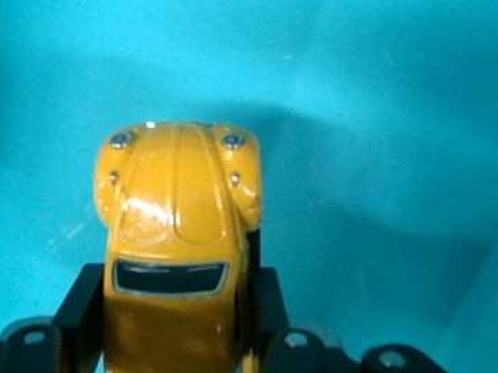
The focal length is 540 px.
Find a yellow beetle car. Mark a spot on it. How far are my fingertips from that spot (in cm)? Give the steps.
Where the fingertips would meet: pixel (178, 314), depth ≈ 16.4 cm
Yellow beetle car: pixel (178, 186), depth ≈ 14.1 cm
Ahead = object depth - fingertip depth = 14.1 - 16.4 = -2.3 cm
Right of the fingertips ≈ 0.1 cm
Down from the fingertips ≈ -4.3 cm
Total distance = √(ahead² + right² + down²) = √((-2.3)² + 0.1² + (-4.3)²) = 4.9 cm
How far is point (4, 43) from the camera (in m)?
0.230
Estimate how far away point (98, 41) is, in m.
0.221
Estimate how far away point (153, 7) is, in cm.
21.2
